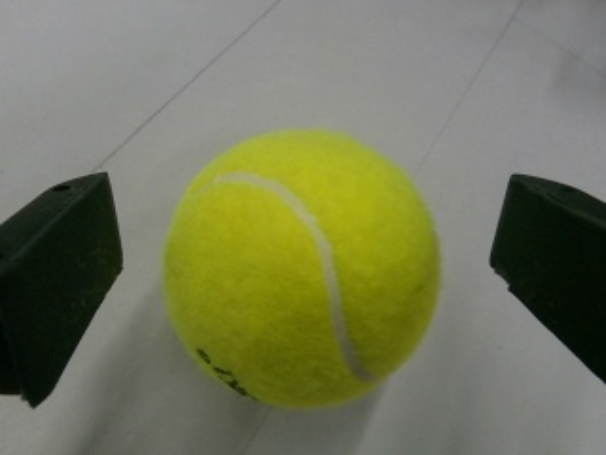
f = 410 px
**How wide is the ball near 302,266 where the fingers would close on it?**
5.7 cm

